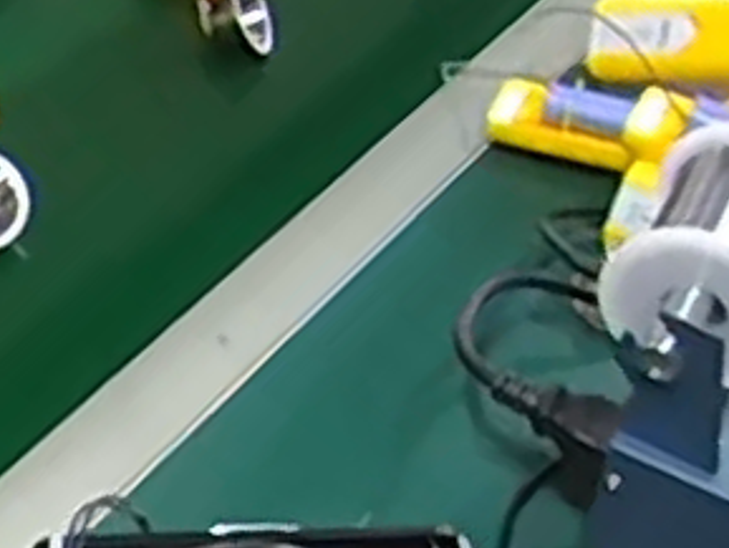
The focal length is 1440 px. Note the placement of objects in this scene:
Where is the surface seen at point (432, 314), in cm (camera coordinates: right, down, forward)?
(2.9, 1.7, 61.2)

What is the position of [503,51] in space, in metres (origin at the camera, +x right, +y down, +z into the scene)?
(0.068, -0.109, 0.710)

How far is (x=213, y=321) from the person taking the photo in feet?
1.95

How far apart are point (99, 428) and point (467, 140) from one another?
23.0cm

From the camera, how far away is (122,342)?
1.04 metres

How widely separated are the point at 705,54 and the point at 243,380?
25.9cm

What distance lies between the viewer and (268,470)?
594mm

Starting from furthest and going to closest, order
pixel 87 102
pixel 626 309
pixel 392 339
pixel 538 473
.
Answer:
pixel 87 102, pixel 392 339, pixel 538 473, pixel 626 309

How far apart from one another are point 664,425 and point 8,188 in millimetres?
312

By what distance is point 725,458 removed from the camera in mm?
488

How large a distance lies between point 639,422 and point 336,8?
2.755ft

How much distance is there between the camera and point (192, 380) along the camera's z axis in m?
0.59

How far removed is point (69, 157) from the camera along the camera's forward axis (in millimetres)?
952

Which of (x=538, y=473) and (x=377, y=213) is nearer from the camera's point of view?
(x=538, y=473)

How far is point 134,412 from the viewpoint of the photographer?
22.71 inches

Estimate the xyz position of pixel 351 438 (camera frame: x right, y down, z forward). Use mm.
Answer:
(-5, 70, 611)

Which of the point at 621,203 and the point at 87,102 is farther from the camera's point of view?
the point at 87,102

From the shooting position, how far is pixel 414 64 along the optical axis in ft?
4.44

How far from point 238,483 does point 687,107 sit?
24.5 cm

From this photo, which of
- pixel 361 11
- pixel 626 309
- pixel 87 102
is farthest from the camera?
pixel 361 11

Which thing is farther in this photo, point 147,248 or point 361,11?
point 361,11

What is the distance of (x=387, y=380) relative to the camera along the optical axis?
0.61 meters

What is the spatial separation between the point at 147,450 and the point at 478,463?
13.3cm
